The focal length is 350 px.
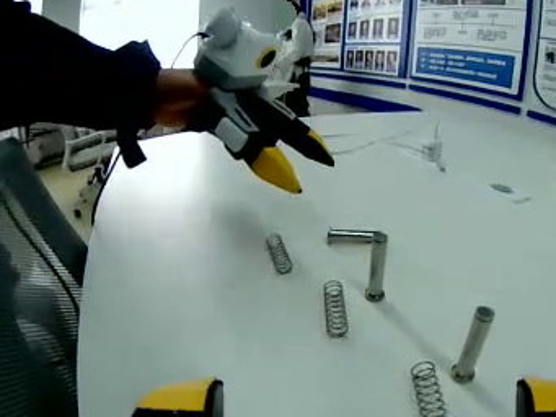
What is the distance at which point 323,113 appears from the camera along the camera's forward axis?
4.368m

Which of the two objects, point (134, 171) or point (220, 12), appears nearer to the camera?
point (220, 12)

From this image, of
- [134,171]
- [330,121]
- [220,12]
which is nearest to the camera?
[220,12]

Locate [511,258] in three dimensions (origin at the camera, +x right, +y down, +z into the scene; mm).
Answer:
(241, 52, 297)

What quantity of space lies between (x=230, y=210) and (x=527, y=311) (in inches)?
13.87

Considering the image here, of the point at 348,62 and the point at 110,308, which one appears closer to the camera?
the point at 110,308

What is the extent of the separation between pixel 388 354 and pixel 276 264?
0.453 feet

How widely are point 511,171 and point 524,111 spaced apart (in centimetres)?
182.4

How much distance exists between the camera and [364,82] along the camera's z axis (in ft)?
11.291

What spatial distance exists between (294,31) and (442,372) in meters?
2.697

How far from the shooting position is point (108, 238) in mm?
389

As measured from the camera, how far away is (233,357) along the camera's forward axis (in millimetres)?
220

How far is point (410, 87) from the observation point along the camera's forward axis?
9.292ft

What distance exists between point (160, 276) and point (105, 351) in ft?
0.331

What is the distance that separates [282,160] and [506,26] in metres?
2.445

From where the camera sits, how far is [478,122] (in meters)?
1.070

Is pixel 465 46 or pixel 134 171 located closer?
pixel 134 171

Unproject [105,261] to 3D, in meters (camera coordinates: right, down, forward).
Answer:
(-0.194, 0.053, 0.343)

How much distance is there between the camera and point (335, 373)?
200 millimetres

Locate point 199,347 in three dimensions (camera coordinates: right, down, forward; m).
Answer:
(-0.061, 0.097, 0.230)

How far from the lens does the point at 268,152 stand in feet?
0.933

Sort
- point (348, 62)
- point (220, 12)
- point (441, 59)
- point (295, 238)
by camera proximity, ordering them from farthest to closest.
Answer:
point (348, 62) → point (441, 59) → point (295, 238) → point (220, 12)

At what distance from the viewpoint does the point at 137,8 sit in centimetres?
379.4
